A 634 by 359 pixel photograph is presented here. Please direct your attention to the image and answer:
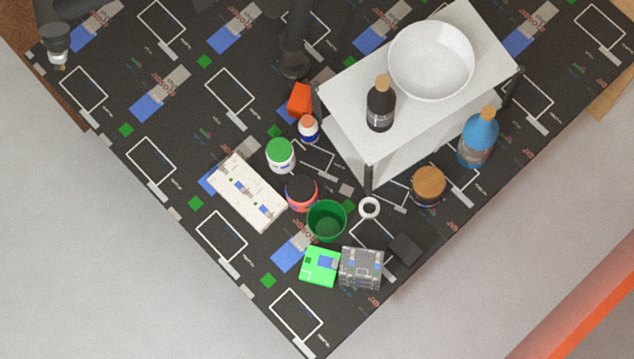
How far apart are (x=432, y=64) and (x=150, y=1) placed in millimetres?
771

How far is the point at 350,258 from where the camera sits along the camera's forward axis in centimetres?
213.8

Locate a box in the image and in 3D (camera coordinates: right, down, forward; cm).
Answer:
(247, 193), at (-16.1, 3.2, 229.3)

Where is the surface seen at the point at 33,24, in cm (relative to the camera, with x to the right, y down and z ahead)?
(-68.6, -37.5, 237.7)

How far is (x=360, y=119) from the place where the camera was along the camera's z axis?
6.956ft

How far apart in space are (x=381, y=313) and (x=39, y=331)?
1.000 m

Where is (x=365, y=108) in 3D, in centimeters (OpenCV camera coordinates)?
(10.6, -15.4, 212.6)

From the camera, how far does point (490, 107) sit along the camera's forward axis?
6.717ft

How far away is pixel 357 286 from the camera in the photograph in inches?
88.50

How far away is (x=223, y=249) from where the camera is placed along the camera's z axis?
2296 mm

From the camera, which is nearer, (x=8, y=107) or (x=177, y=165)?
(x=177, y=165)

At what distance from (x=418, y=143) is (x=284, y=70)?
0.366m

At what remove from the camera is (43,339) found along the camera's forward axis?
2866 millimetres

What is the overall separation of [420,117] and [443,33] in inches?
7.46

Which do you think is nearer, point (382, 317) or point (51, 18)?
point (51, 18)

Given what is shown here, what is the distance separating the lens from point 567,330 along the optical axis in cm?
174.4

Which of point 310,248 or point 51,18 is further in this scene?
point 310,248

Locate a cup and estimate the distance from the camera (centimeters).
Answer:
[327,220], 230.1 centimeters

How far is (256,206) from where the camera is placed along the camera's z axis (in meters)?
2.284
